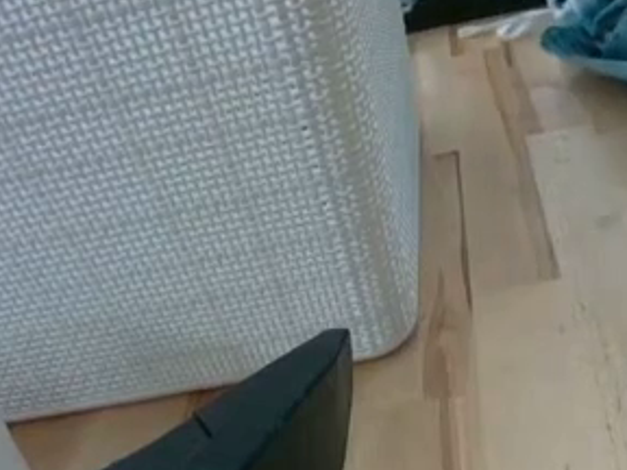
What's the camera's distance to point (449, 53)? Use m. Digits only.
0.630
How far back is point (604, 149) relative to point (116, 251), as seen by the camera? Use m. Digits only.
0.104
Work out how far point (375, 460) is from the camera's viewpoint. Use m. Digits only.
0.269
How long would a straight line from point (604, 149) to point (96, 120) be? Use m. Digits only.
0.288
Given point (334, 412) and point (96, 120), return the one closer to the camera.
point (334, 412)
